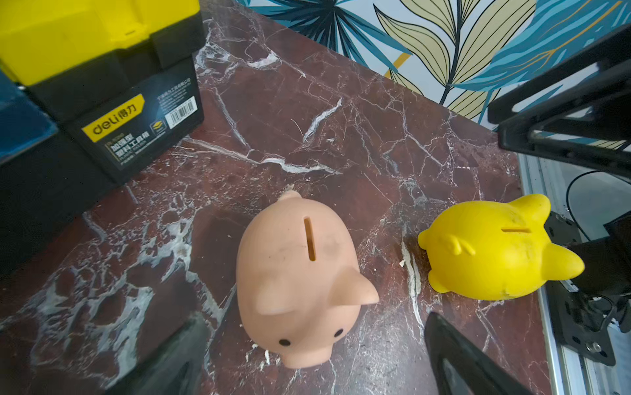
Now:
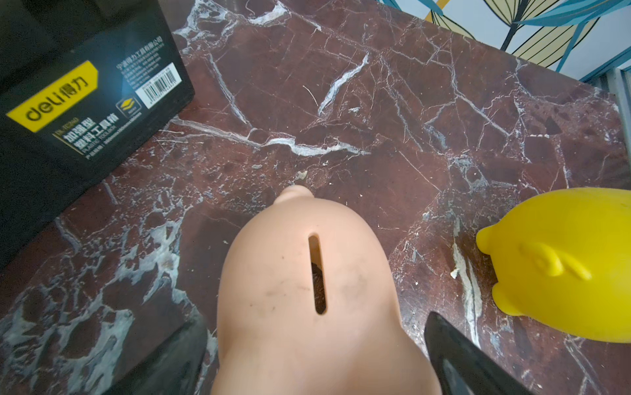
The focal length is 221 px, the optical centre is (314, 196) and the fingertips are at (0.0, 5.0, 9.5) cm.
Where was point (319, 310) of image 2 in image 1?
[311, 259]
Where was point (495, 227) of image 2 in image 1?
[429, 229]
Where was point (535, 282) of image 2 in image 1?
[450, 262]
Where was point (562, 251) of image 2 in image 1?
[461, 238]
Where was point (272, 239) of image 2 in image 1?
[280, 220]
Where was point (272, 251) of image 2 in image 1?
[281, 226]
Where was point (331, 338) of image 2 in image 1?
[318, 275]
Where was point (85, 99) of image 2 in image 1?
[132, 120]
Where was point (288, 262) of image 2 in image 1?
[292, 232]
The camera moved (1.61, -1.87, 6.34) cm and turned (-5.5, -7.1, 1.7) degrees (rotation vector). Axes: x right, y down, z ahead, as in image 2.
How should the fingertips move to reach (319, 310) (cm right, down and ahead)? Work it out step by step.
Same point in image 1: (311, 259)
Lens distortion: small
Corrected for the turn = (311, 259) rotated by (5.5, 7.1, -1.7) degrees = (340, 237)
Disparity in y = 237 - 310 = -73 px
Pixels from centre = 237 - 196 = 41 px
Depth = (focal length * move down - pixels from centre * move ahead) / disparity = (221 * (-1.87) - 41 * 6.34) / (-73) = (-413.27 - 259.94) / (-73) = -673.21 / (-73) = 9.2 cm
Right of the camera ~ 0.2 cm
Down from the camera ~ 4.4 cm
Offset = (right, down, depth) - fingertips = (0.2, 4.4, 9.2) - (0.0, 5.0, 9.5) = (0.2, -0.6, -0.3) cm
If I closed now, would that point be between the fingertips? yes
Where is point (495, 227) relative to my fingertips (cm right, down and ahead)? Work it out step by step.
Same point in image 1: (429, 229)
Lens distortion: small
Corrected for the turn = (429, 229) rotated by (5.5, 7.1, -1.7) degrees = (466, 205)
Disparity in x = 466 - 495 = -29 px
Pixels from centre = 466 - 314 = 152 px
Depth = (focal length * move right - pixels from centre * move ahead) / disparity = (221 * 1.61 - 152 * 6.34) / (-29) = (355.81 - 963.68) / (-29) = -607.87 / (-29) = 21.0 cm
Right of the camera = (x - centre x) * depth / focal length = (495 - 314) * 21.0 / 221 = 17.2 cm
Down from the camera = (y - centre y) * depth / focal length = (227 - 196) * 21.0 / 221 = 2.9 cm
Offset = (right, down, depth) - fingertips = (17.2, 2.9, 21.0) - (0.0, 5.0, 9.5) = (17.2, -2.1, 11.5) cm
If I closed now, would that point be between the fingertips? no
